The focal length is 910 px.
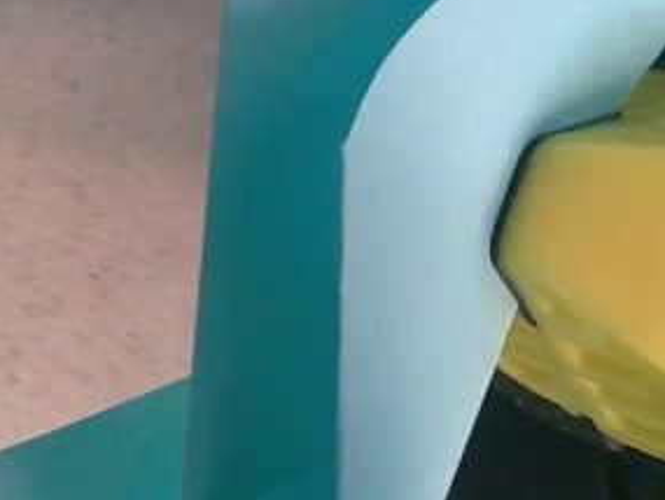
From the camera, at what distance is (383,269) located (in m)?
0.087

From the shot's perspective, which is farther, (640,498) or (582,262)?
(640,498)

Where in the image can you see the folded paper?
(367, 244)

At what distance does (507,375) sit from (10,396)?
18.0 cm

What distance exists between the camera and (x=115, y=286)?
344mm

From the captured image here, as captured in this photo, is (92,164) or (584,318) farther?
(92,164)

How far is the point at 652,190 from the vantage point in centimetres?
11.0

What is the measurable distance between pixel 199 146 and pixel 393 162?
33.9 centimetres

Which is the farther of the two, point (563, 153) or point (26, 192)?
point (26, 192)

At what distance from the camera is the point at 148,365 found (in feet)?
1.203

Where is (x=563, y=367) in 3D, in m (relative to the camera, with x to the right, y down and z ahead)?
(0.032, 0.017, 0.135)

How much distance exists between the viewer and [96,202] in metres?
0.332

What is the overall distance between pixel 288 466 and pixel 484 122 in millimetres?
41

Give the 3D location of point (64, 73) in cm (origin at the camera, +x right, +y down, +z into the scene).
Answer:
(-9.4, -6.2, 31.5)

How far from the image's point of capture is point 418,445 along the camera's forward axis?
9.5 cm

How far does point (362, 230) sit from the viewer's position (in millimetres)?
84

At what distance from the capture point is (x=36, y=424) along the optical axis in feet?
0.960
